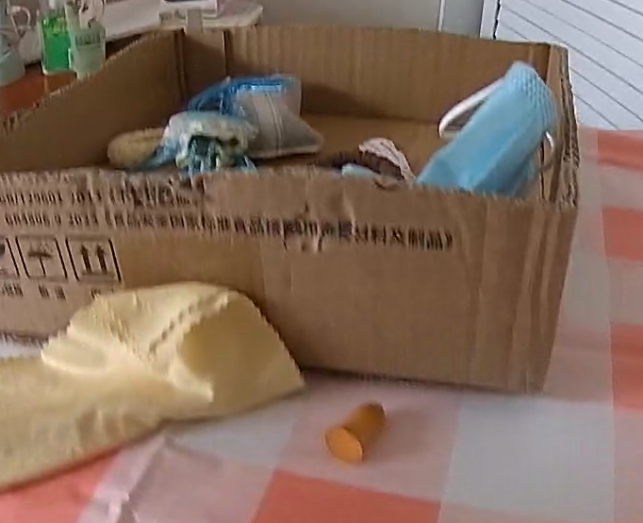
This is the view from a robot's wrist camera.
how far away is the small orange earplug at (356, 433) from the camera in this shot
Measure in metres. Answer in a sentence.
That's 0.22 metres.

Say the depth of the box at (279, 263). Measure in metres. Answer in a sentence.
That's 0.23 metres.

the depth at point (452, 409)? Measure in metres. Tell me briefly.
0.24 metres.

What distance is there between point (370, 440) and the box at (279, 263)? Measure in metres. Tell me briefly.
Estimated: 0.07 metres.

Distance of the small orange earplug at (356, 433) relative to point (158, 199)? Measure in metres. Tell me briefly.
Straight line: 0.10 metres.

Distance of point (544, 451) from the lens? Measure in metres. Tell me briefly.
0.22 metres or so.

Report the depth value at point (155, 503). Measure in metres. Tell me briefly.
About 0.21 metres from the camera.

